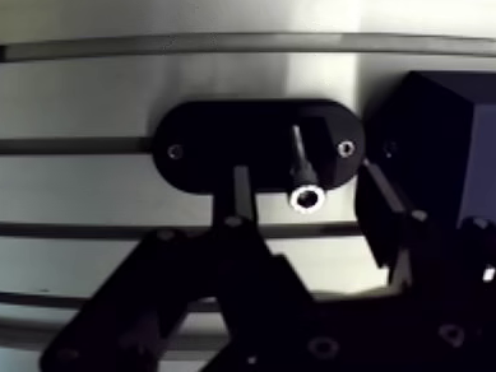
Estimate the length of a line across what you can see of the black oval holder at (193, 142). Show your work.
Actual size ≈ 10.3 cm
Edges: (152, 149), (363, 142)
Size in pixels = √((363 − 152)² + (149 − 142)²) = 211 px
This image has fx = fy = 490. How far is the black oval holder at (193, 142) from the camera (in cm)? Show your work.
Distance from the camera = focal length × actual size / size in pixels = 490 × 10.3 / 211 = 23.9 cm
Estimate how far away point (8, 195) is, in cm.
25.3
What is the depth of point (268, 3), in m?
0.222
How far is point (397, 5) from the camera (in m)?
0.221
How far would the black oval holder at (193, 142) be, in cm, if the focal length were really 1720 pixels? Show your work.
Distance from the camera = focal length × actual size / size in pixels = 1720 × 10.3 / 211 = 84.0 cm
